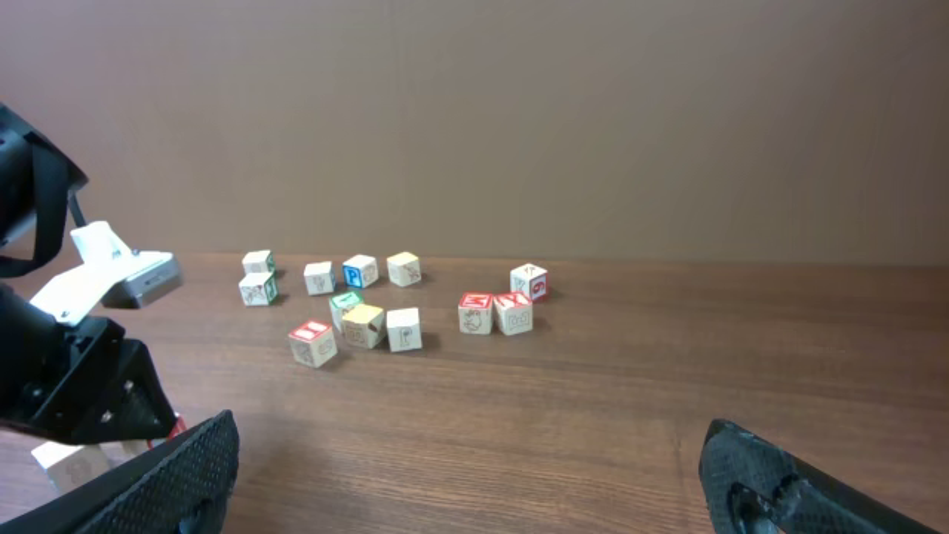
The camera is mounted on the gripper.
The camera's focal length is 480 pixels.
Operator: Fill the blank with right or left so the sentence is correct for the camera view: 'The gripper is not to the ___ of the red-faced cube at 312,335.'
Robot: left
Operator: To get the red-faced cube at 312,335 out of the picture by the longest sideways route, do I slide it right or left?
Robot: right
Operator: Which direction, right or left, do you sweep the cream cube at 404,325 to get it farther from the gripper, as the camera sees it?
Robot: left
